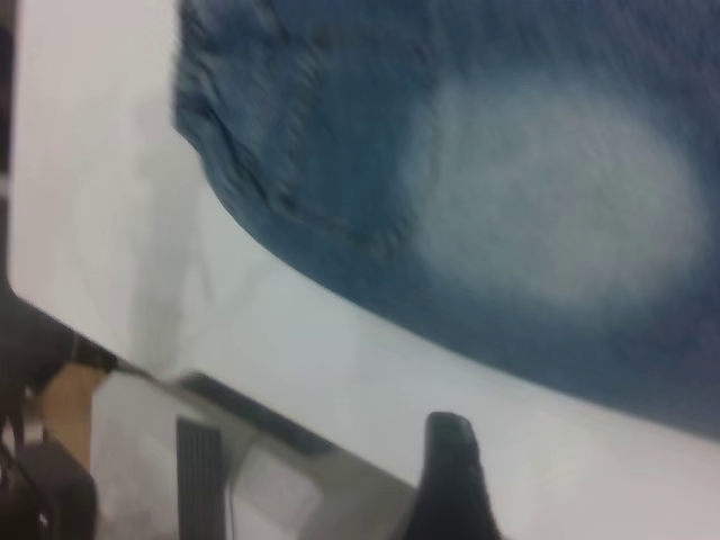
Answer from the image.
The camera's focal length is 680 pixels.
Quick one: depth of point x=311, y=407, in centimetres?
roughly 44.5 cm
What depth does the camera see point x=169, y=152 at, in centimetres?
roughly 56.4 cm
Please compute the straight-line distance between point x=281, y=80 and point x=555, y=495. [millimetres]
roughly 294 mm
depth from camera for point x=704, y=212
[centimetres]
roughly 26.8 cm
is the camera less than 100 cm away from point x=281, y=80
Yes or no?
yes
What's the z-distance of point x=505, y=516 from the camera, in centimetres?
roughly 35.9 cm
